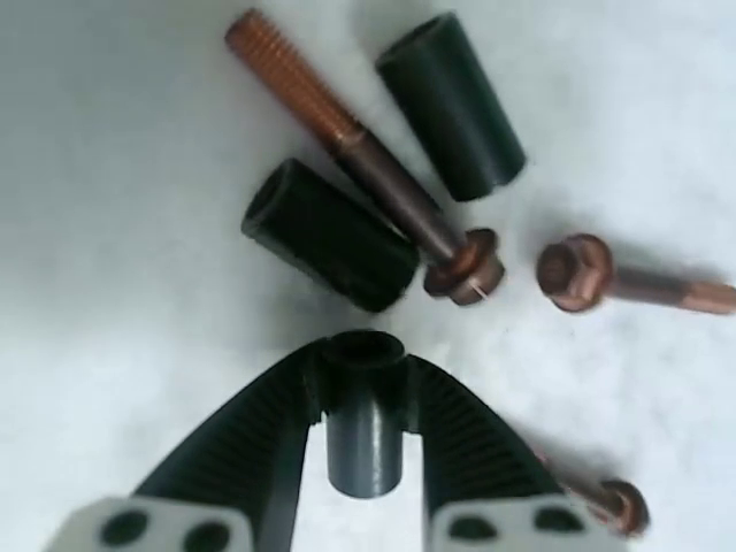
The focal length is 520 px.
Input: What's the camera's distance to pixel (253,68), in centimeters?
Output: Close to 9.2 cm.
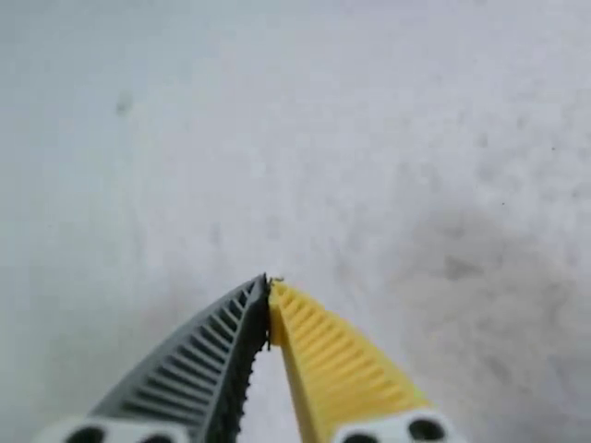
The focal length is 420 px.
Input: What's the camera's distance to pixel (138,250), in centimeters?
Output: Close to 22.1 cm.
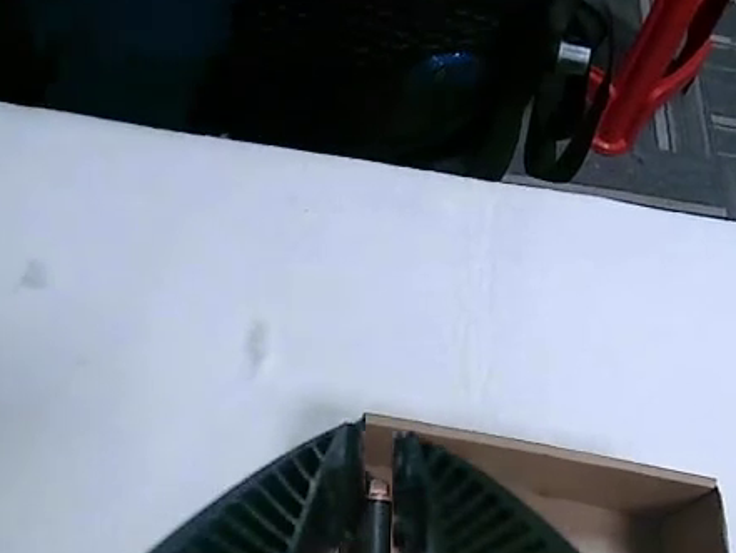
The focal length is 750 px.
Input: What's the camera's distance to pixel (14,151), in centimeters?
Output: Close to 42.0 cm.
